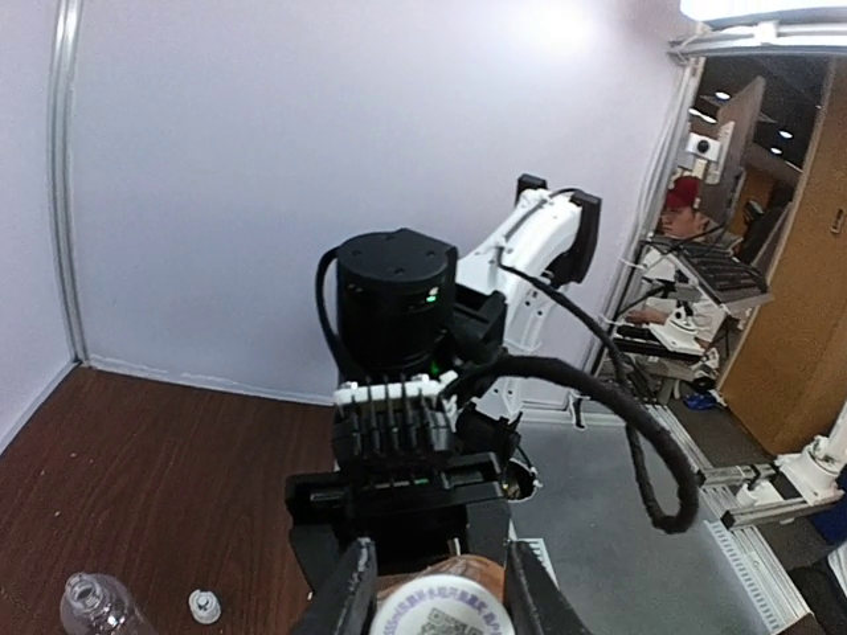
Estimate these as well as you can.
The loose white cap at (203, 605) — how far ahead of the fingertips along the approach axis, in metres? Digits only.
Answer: 0.149
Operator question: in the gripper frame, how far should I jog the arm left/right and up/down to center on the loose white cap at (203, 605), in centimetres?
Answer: 24.8 left, then 32.8 down
